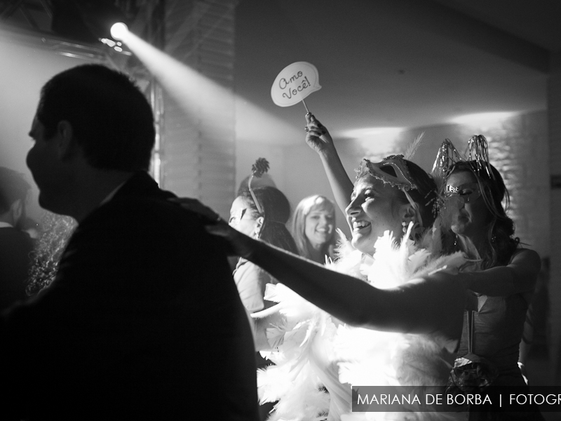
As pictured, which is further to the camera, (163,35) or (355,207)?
(163,35)

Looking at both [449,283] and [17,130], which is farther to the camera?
[17,130]

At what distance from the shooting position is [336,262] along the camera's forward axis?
5.57ft

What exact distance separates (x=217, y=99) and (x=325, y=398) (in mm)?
2394

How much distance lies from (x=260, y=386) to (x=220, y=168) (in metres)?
2.08

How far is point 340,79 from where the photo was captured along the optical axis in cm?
550

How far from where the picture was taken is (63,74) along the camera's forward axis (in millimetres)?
942

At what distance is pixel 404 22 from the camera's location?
4.81 m

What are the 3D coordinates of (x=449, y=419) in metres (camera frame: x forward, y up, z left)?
(1.23, -0.49, -0.40)

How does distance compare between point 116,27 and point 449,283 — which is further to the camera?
point 116,27

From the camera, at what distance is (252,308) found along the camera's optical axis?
241 centimetres

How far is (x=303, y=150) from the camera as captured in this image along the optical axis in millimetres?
2343

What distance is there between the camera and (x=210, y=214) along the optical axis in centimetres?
82

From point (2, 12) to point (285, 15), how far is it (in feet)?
7.50

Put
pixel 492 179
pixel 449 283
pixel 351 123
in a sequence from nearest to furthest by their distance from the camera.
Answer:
pixel 449 283
pixel 492 179
pixel 351 123

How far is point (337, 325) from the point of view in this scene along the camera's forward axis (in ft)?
4.73

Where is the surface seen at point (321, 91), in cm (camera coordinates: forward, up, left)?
(480, 109, -38)

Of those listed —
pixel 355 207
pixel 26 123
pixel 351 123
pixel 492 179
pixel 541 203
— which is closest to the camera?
pixel 355 207

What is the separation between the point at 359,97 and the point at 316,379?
403 cm

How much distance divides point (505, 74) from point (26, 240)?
18.5 feet

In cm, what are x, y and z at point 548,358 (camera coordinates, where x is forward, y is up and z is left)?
(600, -170, -308)

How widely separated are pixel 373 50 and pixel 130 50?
2613 millimetres

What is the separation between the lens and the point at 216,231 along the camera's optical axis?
0.82m
